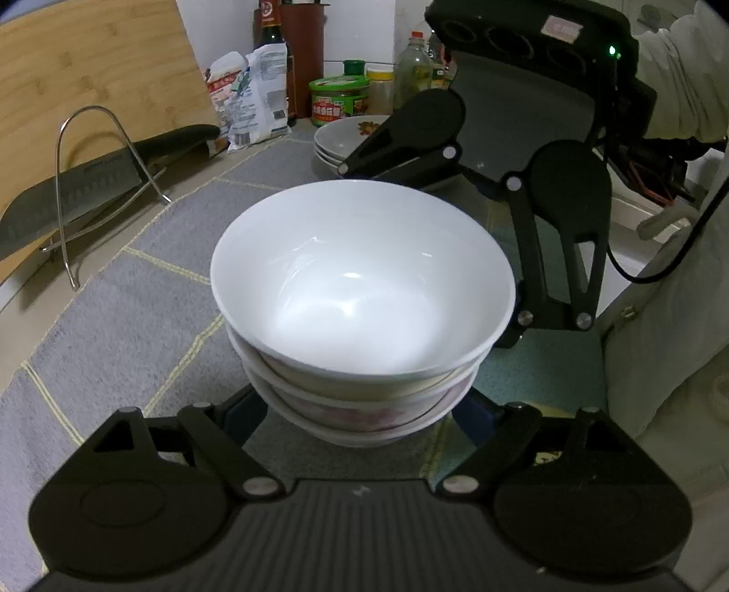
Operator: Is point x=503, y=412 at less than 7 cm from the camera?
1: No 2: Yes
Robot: 1
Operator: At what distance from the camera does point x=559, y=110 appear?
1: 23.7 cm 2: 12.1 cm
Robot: 2
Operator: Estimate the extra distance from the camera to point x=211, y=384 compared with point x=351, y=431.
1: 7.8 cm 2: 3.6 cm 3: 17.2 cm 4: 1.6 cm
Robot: 1
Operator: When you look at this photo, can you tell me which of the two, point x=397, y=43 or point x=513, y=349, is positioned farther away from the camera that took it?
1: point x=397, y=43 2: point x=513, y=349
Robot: 1
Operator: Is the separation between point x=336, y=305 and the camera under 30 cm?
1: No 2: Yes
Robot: 2
